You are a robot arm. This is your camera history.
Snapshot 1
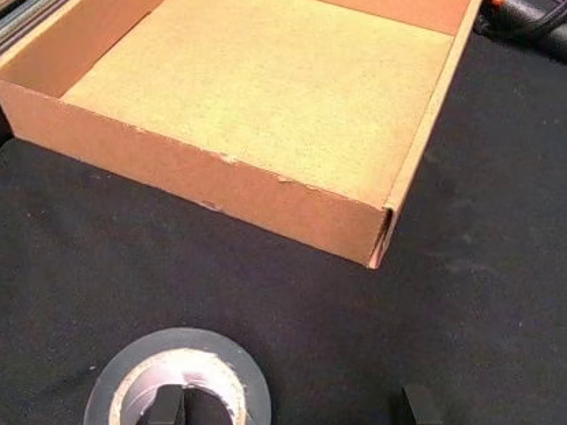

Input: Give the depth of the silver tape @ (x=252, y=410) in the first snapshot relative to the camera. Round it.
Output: About 18 centimetres.
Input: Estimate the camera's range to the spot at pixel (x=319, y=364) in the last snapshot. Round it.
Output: About 20 centimetres.
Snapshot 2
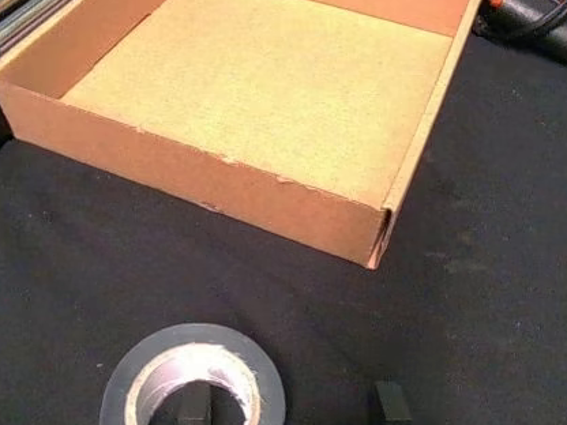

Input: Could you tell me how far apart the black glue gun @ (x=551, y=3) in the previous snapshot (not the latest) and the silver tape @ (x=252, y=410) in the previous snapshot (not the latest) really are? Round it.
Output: Best guess: 29 centimetres.
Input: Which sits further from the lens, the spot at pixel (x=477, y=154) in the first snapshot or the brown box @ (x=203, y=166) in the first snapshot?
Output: That's the spot at pixel (x=477, y=154) in the first snapshot.
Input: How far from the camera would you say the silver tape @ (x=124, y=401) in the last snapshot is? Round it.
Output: I'd estimate 18 centimetres.
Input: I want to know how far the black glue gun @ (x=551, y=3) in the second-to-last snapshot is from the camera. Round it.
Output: I'd say 33 centimetres.
